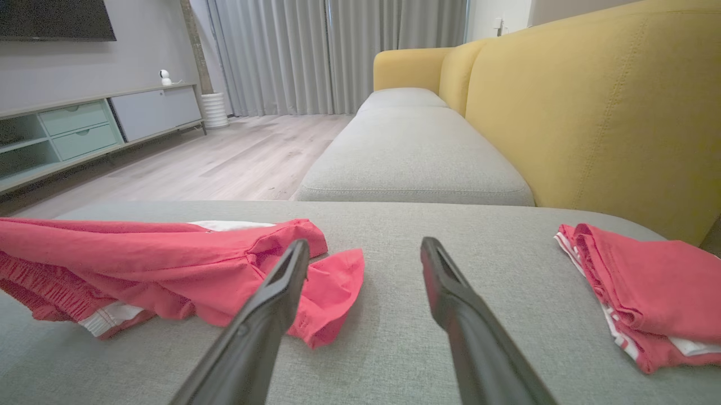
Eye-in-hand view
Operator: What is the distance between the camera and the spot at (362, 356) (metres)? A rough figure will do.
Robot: 0.2
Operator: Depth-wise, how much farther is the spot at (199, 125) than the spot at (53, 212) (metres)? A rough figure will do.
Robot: 1.7
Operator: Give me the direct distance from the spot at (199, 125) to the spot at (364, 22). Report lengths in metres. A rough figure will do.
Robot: 2.2
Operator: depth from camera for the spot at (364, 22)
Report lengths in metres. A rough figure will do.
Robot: 3.1
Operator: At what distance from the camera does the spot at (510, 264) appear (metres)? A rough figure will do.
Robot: 0.3
